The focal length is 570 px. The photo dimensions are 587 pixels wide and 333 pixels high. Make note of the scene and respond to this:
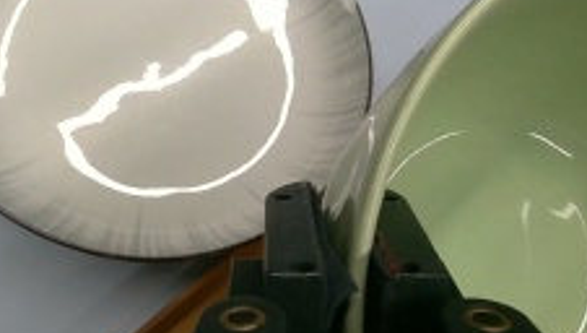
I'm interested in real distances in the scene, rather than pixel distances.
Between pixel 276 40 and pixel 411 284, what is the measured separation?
0.206 metres

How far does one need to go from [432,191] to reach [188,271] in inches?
4.39

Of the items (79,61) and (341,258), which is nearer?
(341,258)

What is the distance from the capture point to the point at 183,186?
232 mm

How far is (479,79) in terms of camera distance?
0.500 feet

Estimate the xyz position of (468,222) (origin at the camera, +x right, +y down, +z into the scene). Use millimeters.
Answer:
(52, 17, 168)

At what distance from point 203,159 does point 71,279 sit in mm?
72

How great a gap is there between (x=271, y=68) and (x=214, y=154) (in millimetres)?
51

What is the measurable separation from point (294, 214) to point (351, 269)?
15 millimetres

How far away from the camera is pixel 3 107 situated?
0.723 ft

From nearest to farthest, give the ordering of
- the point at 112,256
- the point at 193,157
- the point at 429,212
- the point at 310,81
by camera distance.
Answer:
1. the point at 429,212
2. the point at 112,256
3. the point at 193,157
4. the point at 310,81

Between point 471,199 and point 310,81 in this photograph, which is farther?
point 310,81

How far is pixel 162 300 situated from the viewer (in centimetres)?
22.2

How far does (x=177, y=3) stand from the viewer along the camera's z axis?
0.858 ft

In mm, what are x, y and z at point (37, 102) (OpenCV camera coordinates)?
(-104, -26, 227)

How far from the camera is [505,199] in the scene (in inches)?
6.75

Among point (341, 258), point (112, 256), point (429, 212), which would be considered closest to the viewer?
point (341, 258)

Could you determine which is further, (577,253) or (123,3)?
(123,3)

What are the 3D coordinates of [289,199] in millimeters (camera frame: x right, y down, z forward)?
(-1, 6, 103)

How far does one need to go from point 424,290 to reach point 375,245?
0.039 ft

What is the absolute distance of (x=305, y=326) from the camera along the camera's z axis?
0.076m

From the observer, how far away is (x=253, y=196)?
0.235 metres

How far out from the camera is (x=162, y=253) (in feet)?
0.650
